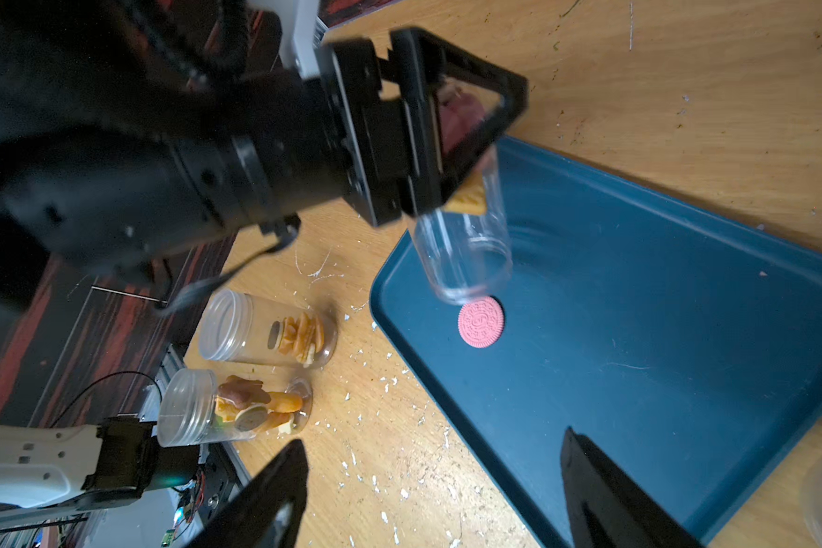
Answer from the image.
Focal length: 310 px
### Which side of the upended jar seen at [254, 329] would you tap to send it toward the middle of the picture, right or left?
left

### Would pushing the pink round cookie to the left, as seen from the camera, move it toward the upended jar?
yes

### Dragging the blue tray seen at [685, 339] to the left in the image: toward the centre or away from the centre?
toward the centre

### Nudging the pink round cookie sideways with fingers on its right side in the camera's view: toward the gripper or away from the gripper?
toward the gripper

